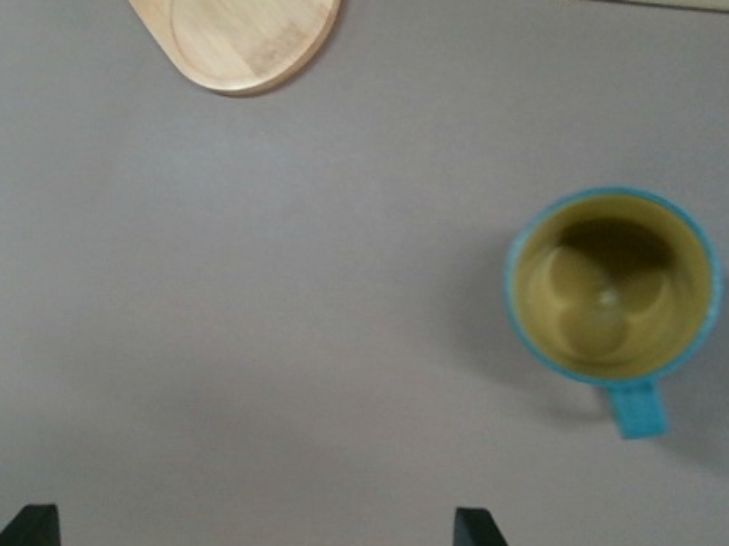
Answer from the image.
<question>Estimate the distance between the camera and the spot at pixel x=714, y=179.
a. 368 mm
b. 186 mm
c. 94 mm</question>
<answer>a.</answer>
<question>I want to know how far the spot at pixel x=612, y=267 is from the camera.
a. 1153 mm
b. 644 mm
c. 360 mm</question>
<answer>c.</answer>
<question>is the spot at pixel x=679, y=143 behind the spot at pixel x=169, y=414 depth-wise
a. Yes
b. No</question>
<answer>b.</answer>
